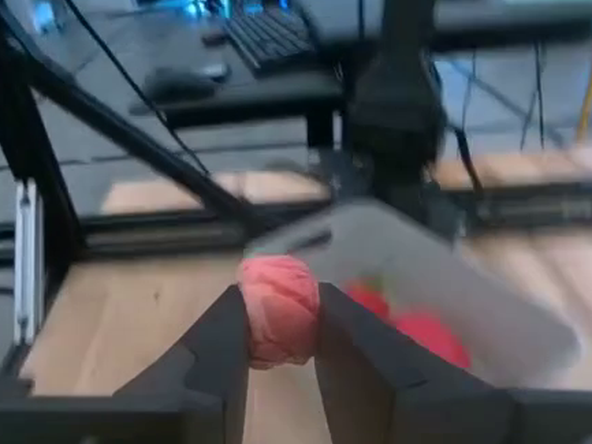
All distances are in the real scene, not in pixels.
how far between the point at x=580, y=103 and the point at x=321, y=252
Roughly 3150mm in a straight line.
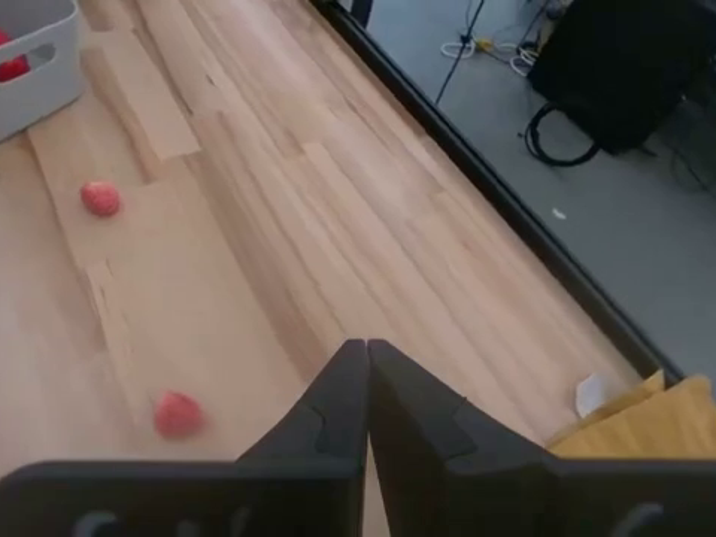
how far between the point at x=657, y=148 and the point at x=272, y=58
Roughly 2420mm in a straight line.
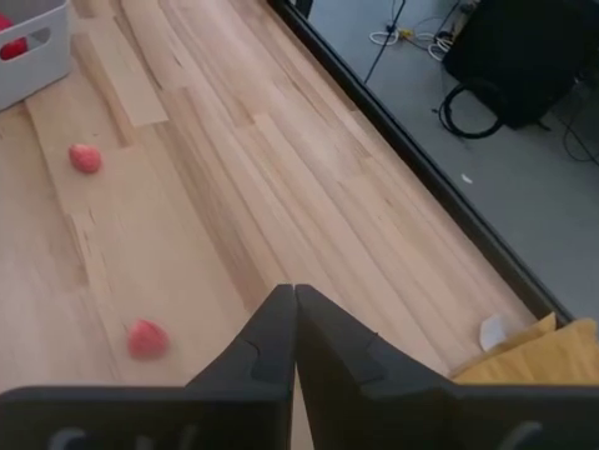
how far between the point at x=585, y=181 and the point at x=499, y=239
Roughly 2139mm in a straight line.
